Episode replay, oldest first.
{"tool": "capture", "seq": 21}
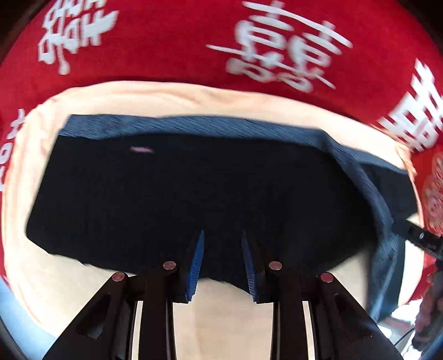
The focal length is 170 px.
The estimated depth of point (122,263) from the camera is 18cm.
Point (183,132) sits 24cm from the camera.
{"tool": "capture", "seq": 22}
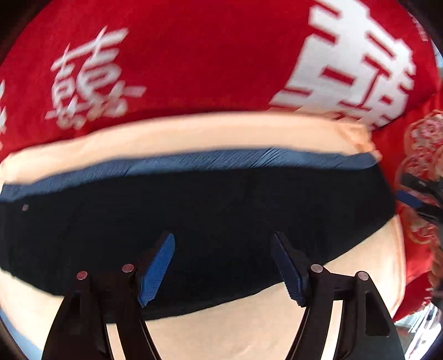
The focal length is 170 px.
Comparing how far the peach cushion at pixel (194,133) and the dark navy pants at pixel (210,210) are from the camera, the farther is the peach cushion.
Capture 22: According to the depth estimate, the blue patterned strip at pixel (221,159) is 25cm from the camera.
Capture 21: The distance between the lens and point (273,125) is 25cm.
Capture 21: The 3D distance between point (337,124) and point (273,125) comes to 18cm.
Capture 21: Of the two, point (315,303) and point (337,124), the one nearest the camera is point (315,303).
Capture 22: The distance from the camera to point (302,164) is 26cm.
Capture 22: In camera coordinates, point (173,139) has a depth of 25cm.
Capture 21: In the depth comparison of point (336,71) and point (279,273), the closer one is point (279,273).
